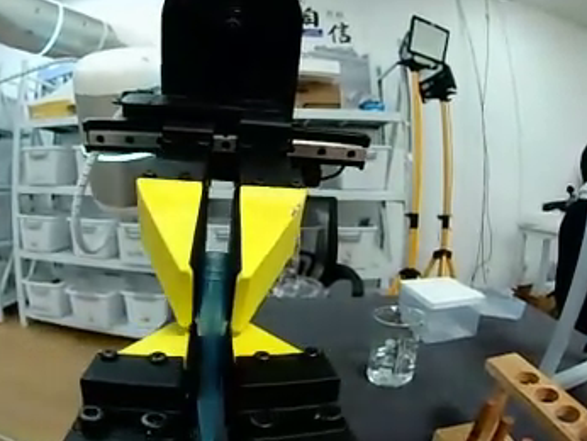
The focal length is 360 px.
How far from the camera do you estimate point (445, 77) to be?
181.4cm

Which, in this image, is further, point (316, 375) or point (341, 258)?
point (341, 258)

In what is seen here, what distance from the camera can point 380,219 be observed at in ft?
7.44

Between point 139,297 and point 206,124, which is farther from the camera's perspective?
point 139,297

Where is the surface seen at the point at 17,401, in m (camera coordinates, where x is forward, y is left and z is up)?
(1.084, 1.142, -0.856)

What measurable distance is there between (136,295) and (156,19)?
1946 millimetres

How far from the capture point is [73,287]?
1.81m

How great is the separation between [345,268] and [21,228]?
1.89 metres

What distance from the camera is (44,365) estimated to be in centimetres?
143.9

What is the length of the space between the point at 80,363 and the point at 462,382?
72.79 inches

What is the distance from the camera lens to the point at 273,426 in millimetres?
74

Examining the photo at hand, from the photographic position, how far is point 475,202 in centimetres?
240.0

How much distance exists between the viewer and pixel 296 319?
60.1 centimetres

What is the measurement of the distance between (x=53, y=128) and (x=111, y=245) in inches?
35.96

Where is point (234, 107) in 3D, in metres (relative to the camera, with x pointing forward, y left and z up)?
(0.156, 0.026, 0.051)

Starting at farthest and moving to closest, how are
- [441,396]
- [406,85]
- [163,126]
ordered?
[406,85]
[441,396]
[163,126]

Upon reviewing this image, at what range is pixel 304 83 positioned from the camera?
79.84 inches

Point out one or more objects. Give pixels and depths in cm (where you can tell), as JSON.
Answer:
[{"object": "white box", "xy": [443, 304], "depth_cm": 48.4}, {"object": "beaker", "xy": [392, 343]}]
